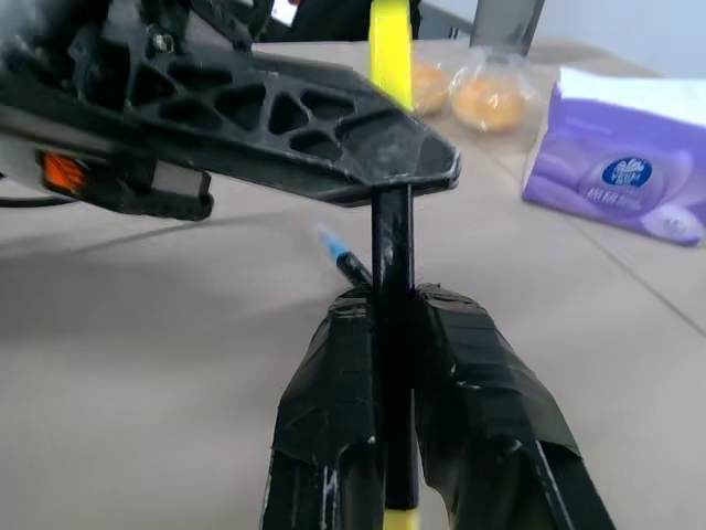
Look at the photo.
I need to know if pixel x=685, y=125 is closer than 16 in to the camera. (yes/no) yes
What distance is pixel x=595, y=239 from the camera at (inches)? Maybe 11.2 in.
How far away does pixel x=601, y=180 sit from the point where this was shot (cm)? Roughly 26.8 cm from the viewpoint.
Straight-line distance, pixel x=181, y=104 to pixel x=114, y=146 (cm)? 1.8 cm or so.
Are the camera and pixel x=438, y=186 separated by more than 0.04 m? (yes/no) yes
